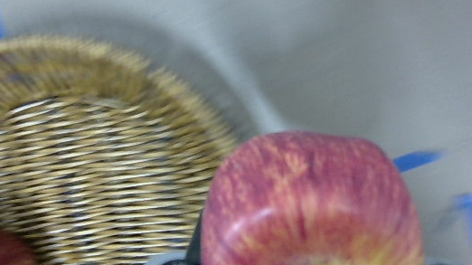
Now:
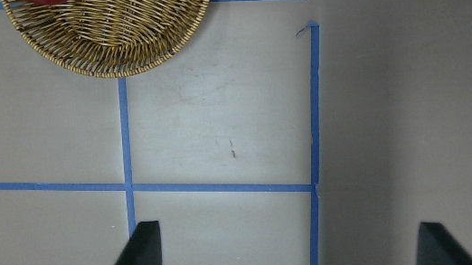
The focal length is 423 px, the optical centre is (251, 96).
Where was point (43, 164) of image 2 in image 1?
out of view
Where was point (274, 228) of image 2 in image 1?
out of view
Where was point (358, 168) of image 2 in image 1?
out of view
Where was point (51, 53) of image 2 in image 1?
out of view
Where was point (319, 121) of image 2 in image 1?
out of view
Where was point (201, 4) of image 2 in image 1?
hidden
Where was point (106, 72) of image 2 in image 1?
out of view
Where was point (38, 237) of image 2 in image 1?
out of view
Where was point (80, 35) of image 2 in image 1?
out of view
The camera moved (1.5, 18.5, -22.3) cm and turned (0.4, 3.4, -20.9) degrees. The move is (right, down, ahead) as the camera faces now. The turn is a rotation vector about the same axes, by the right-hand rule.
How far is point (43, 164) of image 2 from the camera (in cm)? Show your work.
Same point in image 1: out of view, so can't triangulate
Estimated depth ~ 53.3 cm
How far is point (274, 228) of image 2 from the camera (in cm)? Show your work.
Same point in image 1: out of view, so can't triangulate
Estimated depth ~ 52.5 cm
